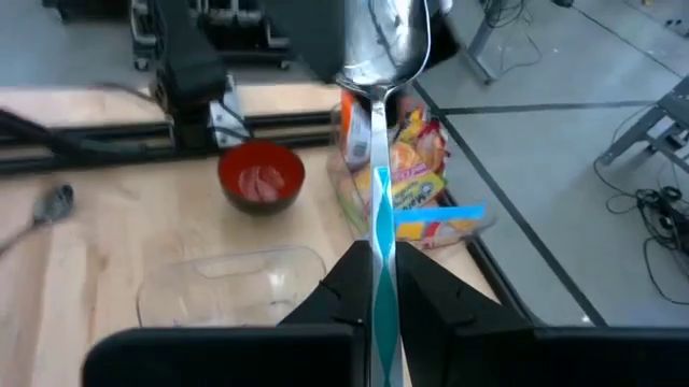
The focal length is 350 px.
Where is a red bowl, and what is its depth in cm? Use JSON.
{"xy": [262, 173], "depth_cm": 49.4}
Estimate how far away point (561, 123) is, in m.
2.550
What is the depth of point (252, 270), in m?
0.441
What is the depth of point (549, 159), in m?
2.216
